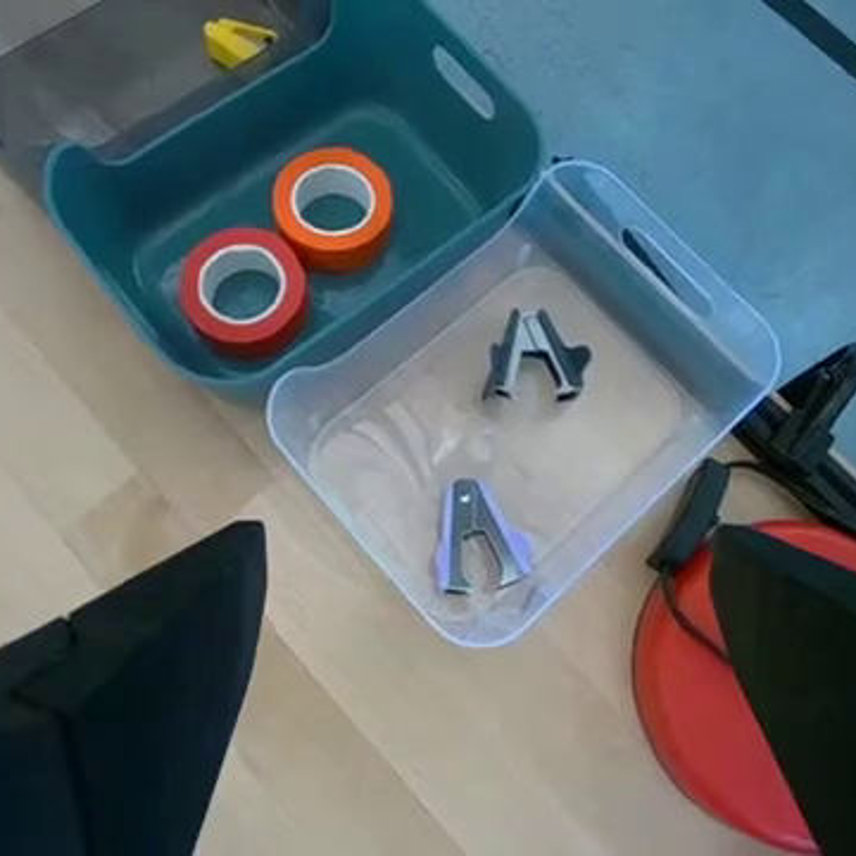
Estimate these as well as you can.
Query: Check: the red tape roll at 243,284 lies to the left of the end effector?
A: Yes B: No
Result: A
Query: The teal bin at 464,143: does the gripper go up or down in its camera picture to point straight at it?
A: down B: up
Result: B
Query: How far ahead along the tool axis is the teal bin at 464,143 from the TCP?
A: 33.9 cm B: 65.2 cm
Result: A
